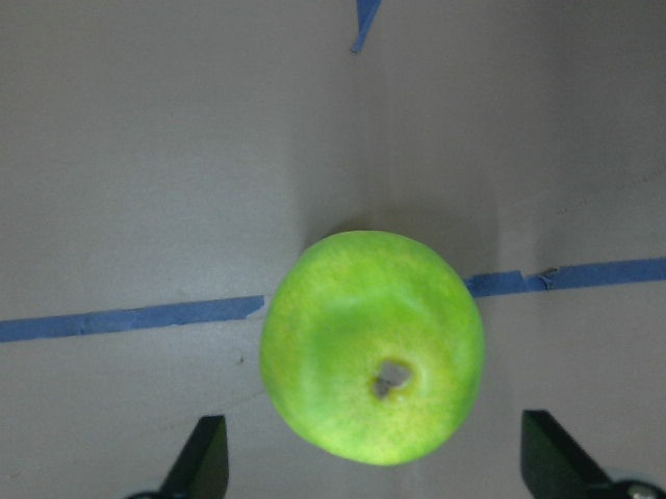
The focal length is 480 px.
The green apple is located 2.7cm from the end effector's fingertips.
